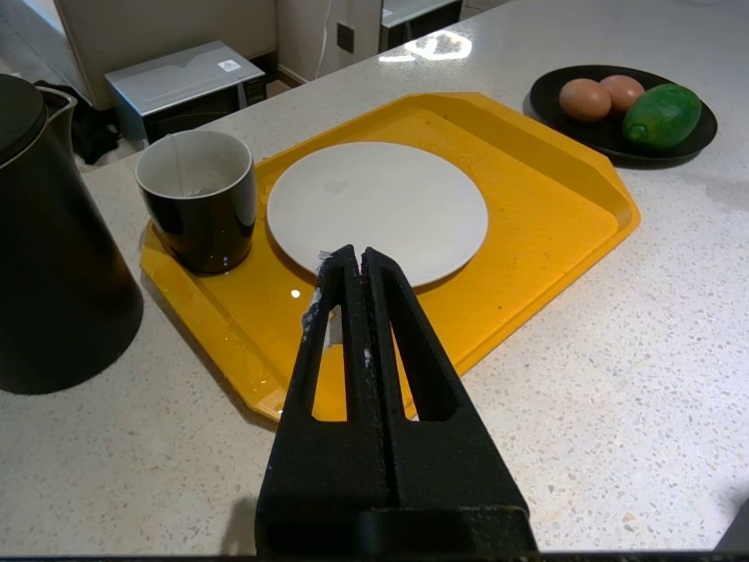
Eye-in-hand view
<question>In the photo, is the yellow tray located at [545, 203] further right or further left than the mug?
[a] left
[b] right</question>
<answer>[b]</answer>
<question>width of the mug less than 6 cm?
[a] Yes
[b] No</question>
<answer>[b]</answer>
